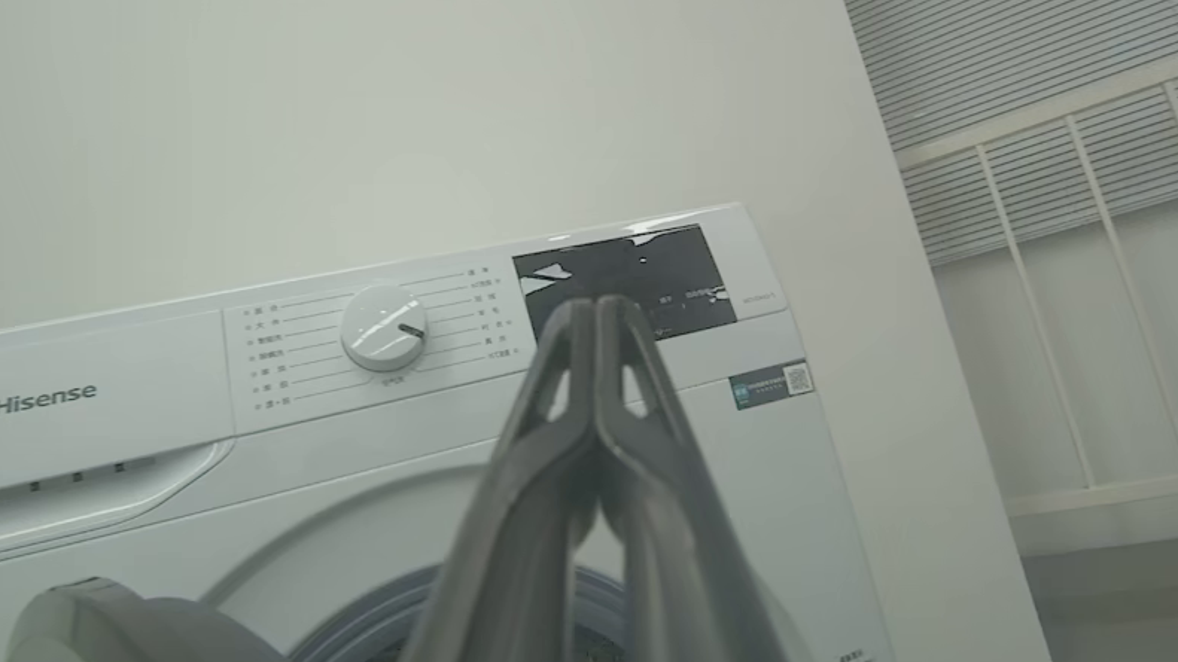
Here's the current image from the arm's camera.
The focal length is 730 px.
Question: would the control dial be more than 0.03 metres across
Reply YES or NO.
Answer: YES

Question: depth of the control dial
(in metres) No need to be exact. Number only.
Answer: 0.48

